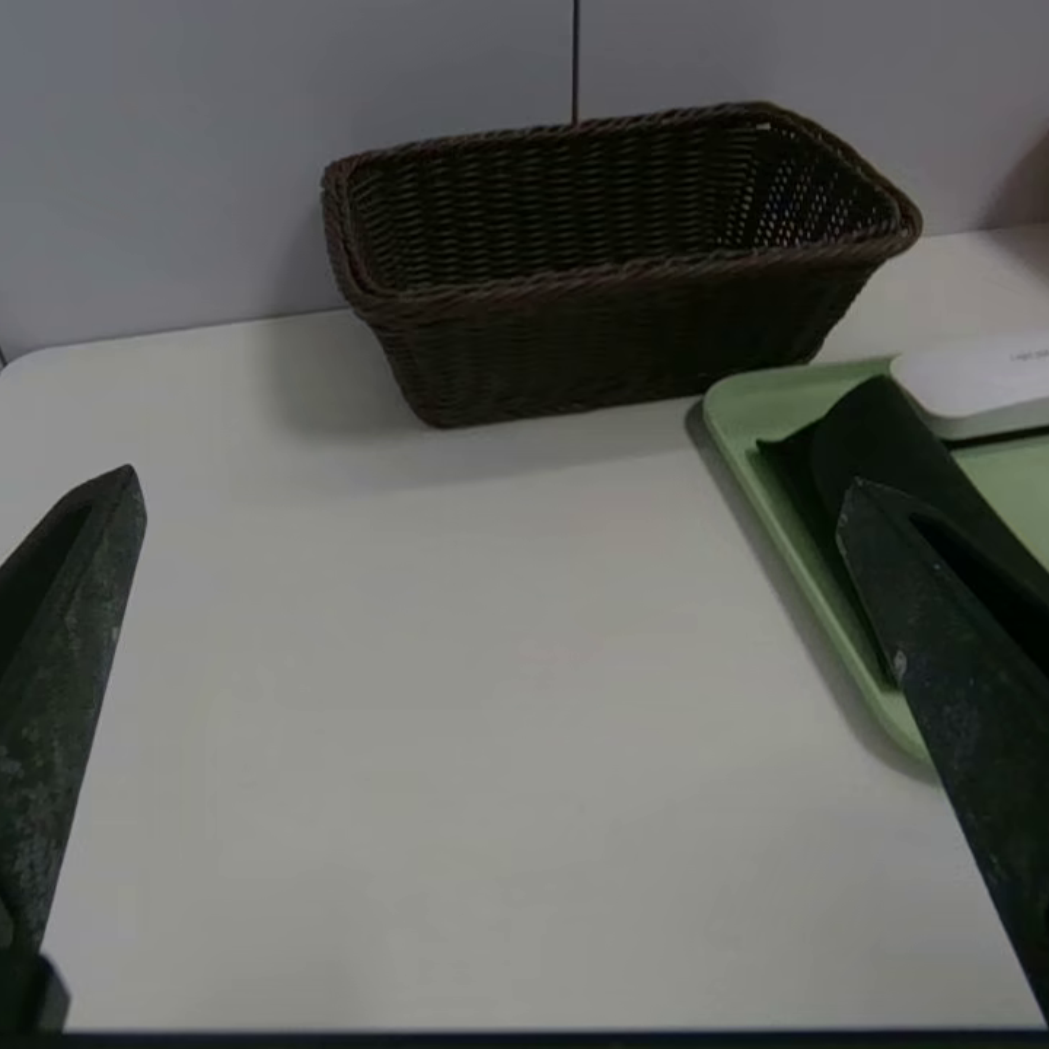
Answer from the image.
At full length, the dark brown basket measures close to 28.4 centimeters.
